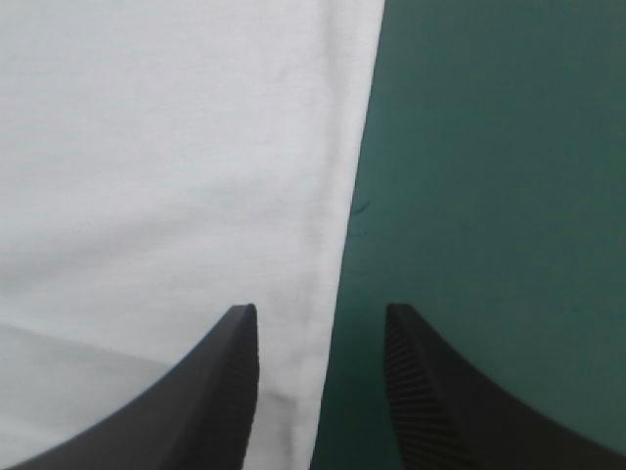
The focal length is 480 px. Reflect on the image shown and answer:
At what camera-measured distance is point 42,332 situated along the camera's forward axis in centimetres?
18.9

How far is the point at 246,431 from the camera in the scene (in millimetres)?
108

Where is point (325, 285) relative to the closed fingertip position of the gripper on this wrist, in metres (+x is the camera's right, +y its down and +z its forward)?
(0.004, -0.003, 0.069)

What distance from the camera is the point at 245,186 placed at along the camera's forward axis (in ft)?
0.660

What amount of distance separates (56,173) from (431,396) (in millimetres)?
181

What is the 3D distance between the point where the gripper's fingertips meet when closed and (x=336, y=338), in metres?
0.066

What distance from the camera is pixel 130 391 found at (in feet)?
0.607

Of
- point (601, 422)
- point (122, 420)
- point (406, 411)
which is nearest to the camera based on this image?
point (122, 420)

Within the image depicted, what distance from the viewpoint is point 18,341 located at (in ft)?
0.616

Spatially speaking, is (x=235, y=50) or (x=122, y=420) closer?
(x=122, y=420)

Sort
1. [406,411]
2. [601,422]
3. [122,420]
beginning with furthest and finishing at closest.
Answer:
[601,422] → [406,411] → [122,420]

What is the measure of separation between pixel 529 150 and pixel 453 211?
0.041 metres

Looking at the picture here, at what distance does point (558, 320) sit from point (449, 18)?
0.443 feet

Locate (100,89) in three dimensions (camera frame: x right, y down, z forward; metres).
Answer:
(-0.093, -0.054, 0.215)

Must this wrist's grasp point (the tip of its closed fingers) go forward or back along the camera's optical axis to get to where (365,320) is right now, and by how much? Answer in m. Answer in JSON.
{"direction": "forward", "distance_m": 0.065}

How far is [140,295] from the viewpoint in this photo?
0.633 feet

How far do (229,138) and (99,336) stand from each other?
0.310 feet

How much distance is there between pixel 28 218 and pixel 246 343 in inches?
5.43

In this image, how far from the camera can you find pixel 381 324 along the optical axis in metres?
0.186

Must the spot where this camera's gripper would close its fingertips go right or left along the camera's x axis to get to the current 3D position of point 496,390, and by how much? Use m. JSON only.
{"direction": "right", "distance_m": 0.029}

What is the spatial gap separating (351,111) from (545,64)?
85 millimetres

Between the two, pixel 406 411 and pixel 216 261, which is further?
pixel 216 261

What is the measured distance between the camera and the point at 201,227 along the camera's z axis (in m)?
0.198

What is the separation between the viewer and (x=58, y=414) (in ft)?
0.603

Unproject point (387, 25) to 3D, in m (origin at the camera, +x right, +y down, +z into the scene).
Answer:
(0.034, -0.083, 0.218)

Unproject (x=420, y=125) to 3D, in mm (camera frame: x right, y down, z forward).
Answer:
(46, -37, 206)

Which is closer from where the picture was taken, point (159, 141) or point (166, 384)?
point (166, 384)
